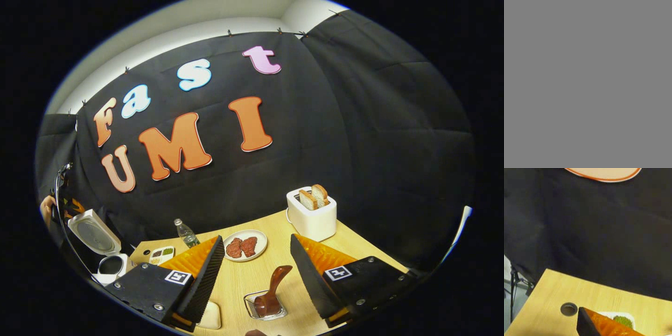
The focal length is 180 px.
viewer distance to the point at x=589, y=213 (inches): 24
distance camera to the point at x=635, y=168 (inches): 17
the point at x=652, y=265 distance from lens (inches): 26
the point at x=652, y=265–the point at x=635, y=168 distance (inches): 15
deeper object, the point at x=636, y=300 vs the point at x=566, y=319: point at x=636, y=300
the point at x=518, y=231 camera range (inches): 32
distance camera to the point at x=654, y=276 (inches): 27
